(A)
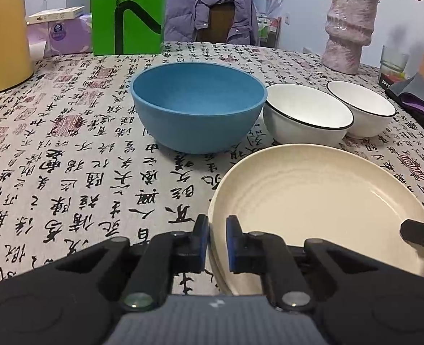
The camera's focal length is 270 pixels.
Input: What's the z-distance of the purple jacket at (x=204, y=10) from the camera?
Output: 1.12 m
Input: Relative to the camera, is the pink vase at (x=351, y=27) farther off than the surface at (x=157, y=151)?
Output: yes
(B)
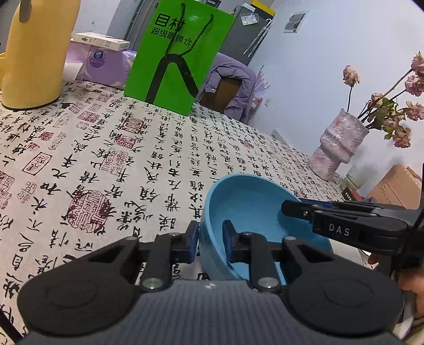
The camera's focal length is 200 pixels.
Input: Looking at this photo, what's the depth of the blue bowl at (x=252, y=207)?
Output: 0.22 m
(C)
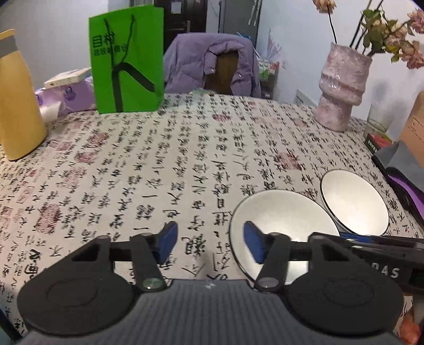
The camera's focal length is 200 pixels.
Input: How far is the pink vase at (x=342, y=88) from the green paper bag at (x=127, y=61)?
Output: 0.54 m
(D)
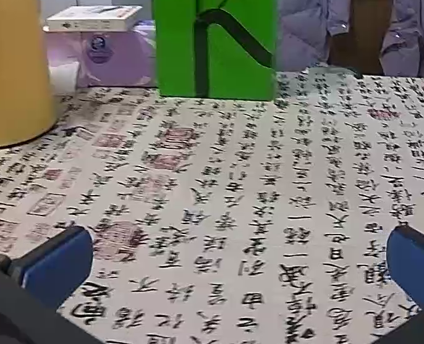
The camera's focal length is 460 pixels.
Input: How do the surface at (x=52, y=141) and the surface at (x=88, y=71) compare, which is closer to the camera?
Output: the surface at (x=52, y=141)
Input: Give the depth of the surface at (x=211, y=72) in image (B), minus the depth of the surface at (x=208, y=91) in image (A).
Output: 0.68 m
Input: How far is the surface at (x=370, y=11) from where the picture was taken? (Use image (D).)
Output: 1.20 m
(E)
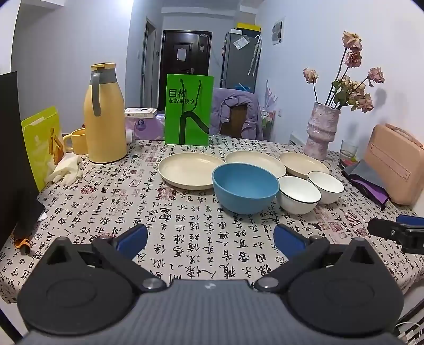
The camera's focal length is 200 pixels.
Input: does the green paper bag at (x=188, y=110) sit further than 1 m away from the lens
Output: no
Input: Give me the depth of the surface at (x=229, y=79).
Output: 2.99 m
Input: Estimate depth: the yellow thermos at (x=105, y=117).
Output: 0.51 m
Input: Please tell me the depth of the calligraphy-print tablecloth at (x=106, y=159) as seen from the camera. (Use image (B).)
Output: 0.24 m
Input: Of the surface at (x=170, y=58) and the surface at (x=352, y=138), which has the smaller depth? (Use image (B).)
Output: the surface at (x=170, y=58)
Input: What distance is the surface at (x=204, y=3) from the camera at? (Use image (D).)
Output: 0.62 m
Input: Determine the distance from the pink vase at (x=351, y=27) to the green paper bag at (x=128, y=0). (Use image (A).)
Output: 0.56 m
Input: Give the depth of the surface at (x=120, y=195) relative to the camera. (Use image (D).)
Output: 0.47 m
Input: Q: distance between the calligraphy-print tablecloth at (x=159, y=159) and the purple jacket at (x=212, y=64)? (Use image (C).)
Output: 0.89 m
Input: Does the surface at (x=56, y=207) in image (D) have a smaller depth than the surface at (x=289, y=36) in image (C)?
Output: yes
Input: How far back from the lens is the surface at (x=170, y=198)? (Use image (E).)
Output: 0.46 m
